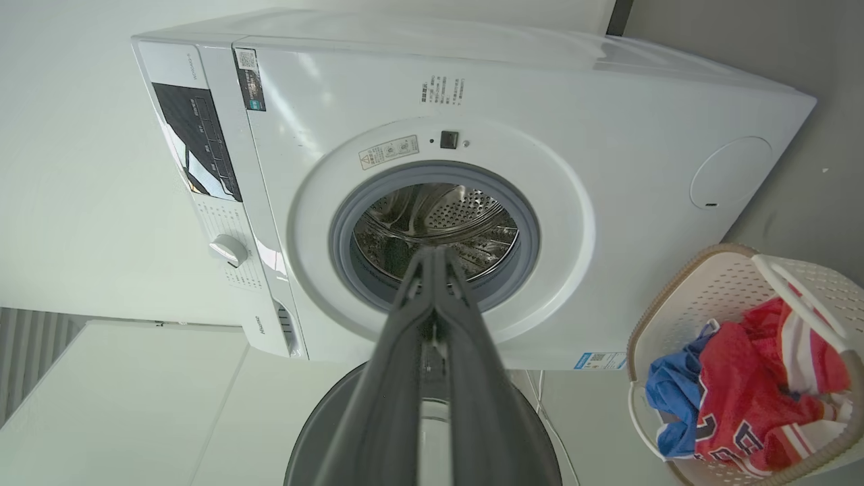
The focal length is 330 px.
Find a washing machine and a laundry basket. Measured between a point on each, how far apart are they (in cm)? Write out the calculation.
Washing machine: at (565, 152), depth ≈ 42.2 cm
Laundry basket: at (733, 277), depth ≈ 44.2 cm
Offset across the image ≈ 29.2 cm
Depth offset = 44.2 - 42.2 = 2.0 cm
Distance = sqrt(offset across the image^2 + depth offset^2) = sqrt(29.2^2 + 2.0^2) = 29.3 cm
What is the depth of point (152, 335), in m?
1.468
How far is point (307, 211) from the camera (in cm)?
49.2
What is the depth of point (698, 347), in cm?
46.7
